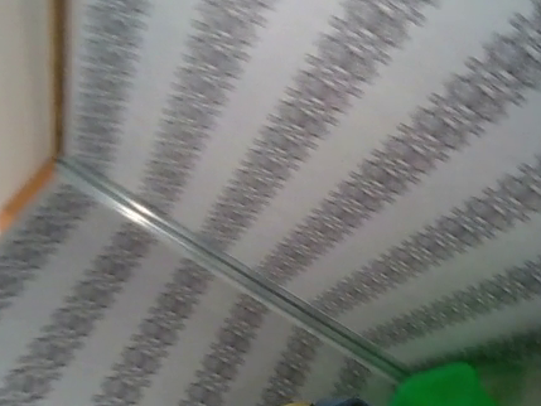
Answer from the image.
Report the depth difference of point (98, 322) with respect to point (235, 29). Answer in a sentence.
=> Relative to point (235, 29), point (98, 322) is further back by 29.7 cm.
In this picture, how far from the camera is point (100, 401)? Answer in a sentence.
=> Point (100, 401) sits 84.1 cm from the camera.
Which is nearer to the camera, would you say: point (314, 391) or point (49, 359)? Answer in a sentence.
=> Comparing point (314, 391) with point (49, 359), the nearer to the camera is point (49, 359).
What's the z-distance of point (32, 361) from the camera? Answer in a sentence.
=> From the lens, point (32, 361) is about 82.8 cm away.
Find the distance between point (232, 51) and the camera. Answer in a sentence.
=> Relative to the camera, point (232, 51) sits at a depth of 62.4 cm.
